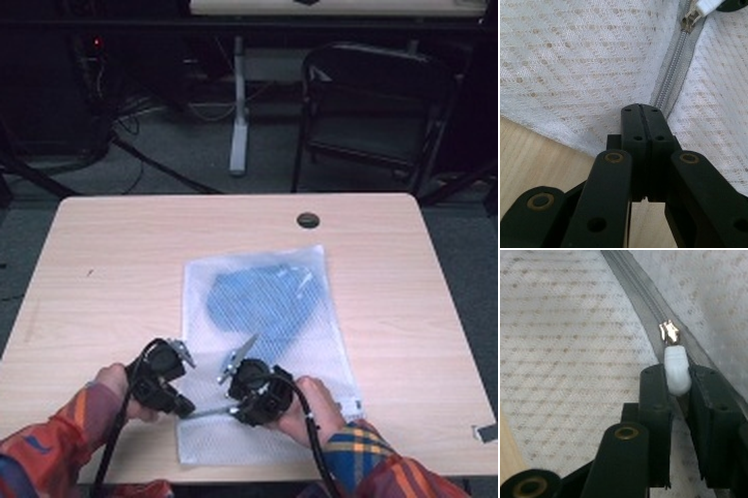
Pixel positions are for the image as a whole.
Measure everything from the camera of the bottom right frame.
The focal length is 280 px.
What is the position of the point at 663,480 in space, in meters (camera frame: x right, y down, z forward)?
(0.010, 0.027, 0.071)

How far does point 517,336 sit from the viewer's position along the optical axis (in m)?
0.132

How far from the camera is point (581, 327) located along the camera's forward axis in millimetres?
126

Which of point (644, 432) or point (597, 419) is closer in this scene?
point (644, 432)

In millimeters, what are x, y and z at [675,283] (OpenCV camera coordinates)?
(22, -39, 118)

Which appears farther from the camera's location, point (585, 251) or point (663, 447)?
point (585, 251)

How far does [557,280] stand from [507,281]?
0.081 ft

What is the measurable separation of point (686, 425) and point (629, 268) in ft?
0.238

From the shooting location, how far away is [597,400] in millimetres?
123

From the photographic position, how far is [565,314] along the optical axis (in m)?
0.128

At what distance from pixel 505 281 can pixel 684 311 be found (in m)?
0.083

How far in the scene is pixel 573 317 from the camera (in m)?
0.127

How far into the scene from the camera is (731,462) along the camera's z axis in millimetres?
68

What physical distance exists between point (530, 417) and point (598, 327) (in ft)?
0.162

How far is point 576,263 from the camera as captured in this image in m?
0.129

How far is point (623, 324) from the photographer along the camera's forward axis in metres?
0.123

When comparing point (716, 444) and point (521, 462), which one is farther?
point (521, 462)
